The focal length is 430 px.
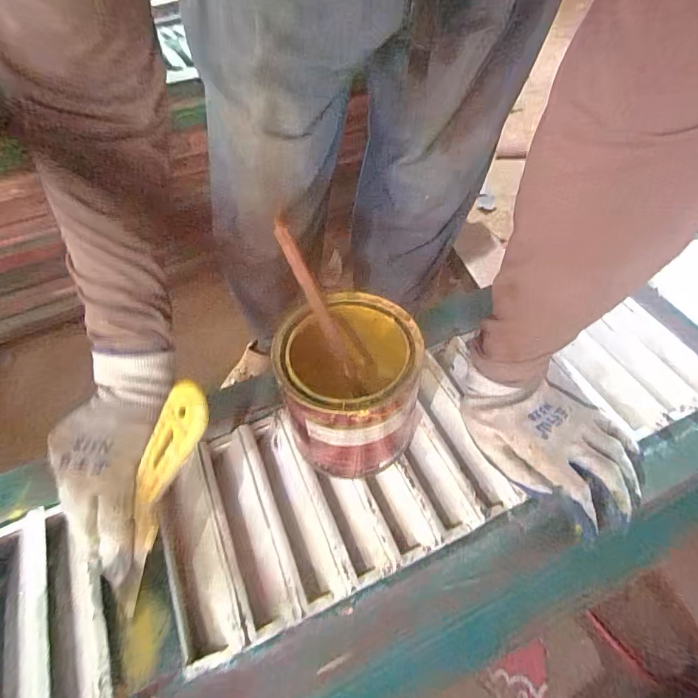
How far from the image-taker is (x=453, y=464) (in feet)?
1.257

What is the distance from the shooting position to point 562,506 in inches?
13.56

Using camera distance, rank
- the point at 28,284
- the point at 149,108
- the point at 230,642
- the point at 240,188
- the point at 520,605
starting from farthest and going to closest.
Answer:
the point at 28,284
the point at 240,188
the point at 520,605
the point at 230,642
the point at 149,108

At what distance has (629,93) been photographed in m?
0.161

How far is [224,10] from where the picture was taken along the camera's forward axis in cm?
44.1

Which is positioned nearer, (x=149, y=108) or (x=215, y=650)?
(x=149, y=108)

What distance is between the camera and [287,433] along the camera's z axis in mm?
407

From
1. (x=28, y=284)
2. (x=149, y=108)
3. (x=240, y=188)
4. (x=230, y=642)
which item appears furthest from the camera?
(x=28, y=284)

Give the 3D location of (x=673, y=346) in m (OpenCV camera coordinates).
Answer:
(0.342, -0.003, 0.454)

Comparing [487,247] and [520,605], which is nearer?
[520,605]

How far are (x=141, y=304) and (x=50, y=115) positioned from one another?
0.414ft

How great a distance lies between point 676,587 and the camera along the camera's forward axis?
671 mm

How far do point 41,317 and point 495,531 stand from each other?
42.05 inches

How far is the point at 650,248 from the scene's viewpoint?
208 millimetres

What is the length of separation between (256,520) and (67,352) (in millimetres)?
888

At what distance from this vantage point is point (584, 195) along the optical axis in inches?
8.03

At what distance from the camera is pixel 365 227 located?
29.82 inches

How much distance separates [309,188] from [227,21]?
7.50 inches

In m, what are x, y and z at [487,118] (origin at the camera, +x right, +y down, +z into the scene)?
(0.172, -0.287, 0.536)

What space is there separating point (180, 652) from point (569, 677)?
2.002 ft

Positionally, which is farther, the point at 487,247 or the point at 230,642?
the point at 487,247

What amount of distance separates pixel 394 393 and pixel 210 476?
19.5 centimetres

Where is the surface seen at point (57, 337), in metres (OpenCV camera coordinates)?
(-0.684, -0.028, 1.010)
